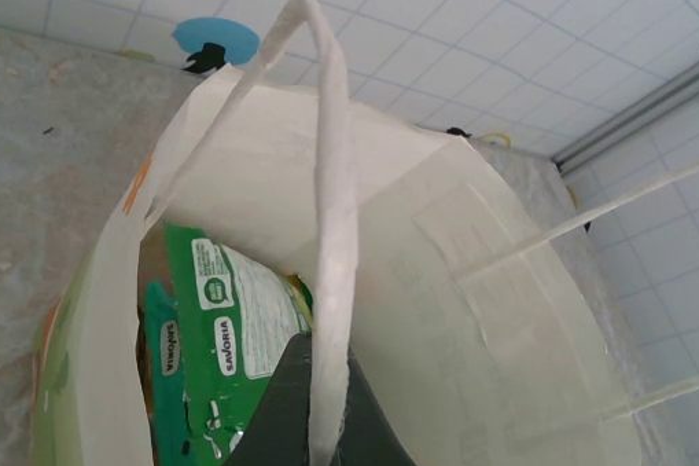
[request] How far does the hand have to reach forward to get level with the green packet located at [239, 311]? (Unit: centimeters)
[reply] 10.1
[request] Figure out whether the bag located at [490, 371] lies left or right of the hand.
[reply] right
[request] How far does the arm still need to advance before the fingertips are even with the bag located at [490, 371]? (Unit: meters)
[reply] 0.109
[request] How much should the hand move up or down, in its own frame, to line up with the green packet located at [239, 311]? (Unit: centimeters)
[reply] 7.8 down
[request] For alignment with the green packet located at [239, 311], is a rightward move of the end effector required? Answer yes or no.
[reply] No.
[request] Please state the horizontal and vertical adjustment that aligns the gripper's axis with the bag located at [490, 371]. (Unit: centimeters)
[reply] 8.2 right / 12.2 down
